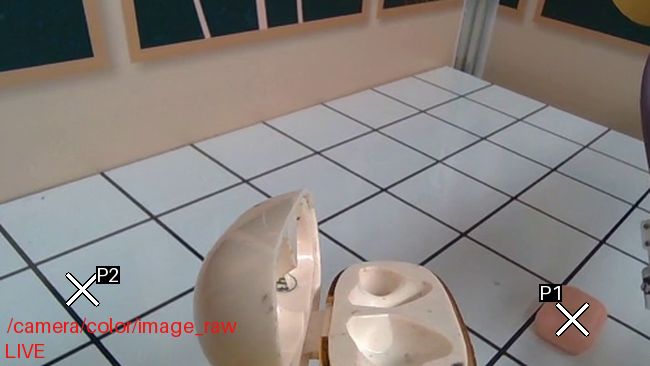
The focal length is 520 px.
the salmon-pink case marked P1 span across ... 0.04 m
